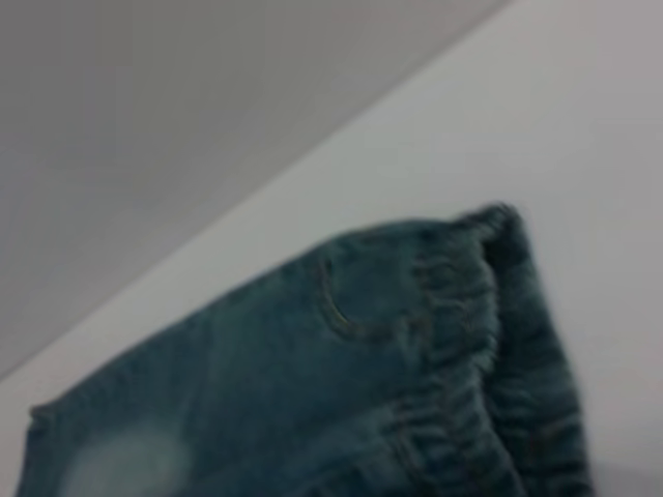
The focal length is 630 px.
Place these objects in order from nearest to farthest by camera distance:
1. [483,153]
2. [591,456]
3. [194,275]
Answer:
1. [591,456]
2. [483,153]
3. [194,275]

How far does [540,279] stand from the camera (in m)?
0.298

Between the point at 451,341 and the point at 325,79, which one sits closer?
the point at 451,341

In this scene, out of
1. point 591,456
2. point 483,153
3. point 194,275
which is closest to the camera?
point 591,456

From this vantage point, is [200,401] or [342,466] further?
[200,401]

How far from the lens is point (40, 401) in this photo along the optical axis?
622mm

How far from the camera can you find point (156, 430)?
1.486ft

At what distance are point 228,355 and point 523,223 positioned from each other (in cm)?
21.9

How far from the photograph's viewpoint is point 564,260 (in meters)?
0.294

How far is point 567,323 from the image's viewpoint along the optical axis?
0.278 metres

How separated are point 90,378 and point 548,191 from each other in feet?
1.383

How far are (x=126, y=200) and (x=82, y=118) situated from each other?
89mm

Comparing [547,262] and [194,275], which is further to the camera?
[194,275]

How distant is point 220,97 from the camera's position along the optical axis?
1.442 feet

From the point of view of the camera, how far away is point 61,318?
2.089ft

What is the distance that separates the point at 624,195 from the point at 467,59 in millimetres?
163

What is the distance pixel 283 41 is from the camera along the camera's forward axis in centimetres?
41.0

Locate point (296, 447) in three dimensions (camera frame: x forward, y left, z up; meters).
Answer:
(0.307, 0.020, -0.097)

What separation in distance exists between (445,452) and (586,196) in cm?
13.9

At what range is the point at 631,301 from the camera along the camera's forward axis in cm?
26.4

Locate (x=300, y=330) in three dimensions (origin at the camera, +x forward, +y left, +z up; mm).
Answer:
(387, 23, -50)

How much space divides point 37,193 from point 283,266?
0.214m

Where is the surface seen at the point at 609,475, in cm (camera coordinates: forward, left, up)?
(23.9, -10.2, -8.5)
